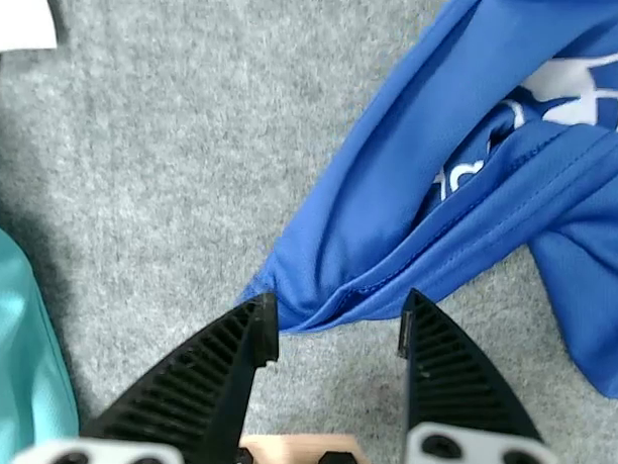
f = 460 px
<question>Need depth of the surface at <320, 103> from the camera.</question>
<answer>I'd say 19.2 cm.</answer>
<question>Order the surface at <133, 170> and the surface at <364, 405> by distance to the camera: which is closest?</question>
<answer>Pretty sure it's the surface at <133, 170>.</answer>
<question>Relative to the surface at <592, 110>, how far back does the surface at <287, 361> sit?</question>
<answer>My estimate is 3.2 cm.</answer>
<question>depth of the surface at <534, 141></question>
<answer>The surface at <534, 141> sits about 18.3 cm away.</answer>
